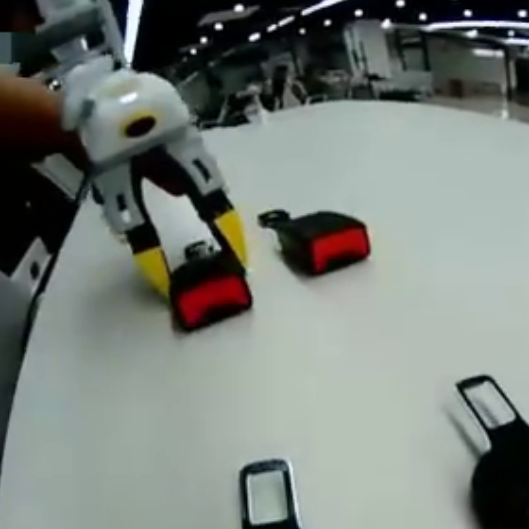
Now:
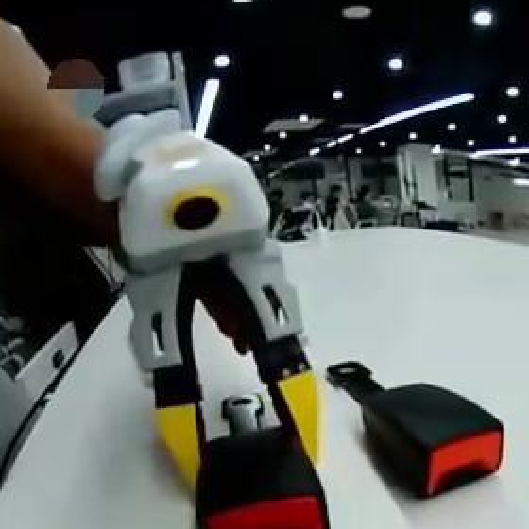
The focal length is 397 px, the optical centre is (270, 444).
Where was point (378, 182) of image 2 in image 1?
[326, 58]
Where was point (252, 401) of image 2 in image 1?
[204, 242]
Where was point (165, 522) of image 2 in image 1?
[150, 322]
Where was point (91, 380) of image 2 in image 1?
[78, 261]
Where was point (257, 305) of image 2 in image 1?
[190, 173]
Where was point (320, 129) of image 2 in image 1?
[258, 15]
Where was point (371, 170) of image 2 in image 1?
[318, 48]
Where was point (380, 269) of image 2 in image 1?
[315, 139]
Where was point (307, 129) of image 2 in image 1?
[243, 17]
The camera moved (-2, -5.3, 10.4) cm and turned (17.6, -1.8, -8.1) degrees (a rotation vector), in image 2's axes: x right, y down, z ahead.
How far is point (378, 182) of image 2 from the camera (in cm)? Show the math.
Same point in image 1: (326, 58)
Lens distortion: too large to triangulate
Estimated depth ≈ 487.3 cm
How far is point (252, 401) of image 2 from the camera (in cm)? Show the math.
Same point in image 1: (204, 242)
Lens distortion: too large to triangulate
Estimated depth ≈ 27.2 cm
